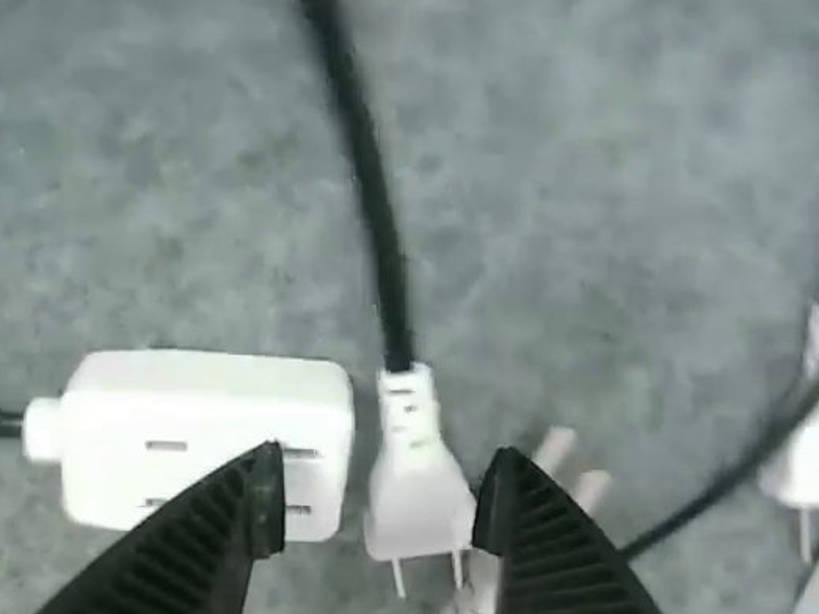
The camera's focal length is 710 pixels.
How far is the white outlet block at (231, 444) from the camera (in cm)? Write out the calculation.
Actual size ≈ 6.3 cm
Endpoints: (22, 432), (351, 452)
Apparent size = √((351 − 22)² + (452 − 432)²) = 330 px
Distance = focal length × actual size / apparent size = 710 × 6.3 / 330 = 13.6 cm
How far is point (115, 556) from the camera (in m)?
0.10
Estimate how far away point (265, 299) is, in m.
0.14
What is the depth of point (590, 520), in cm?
10.7
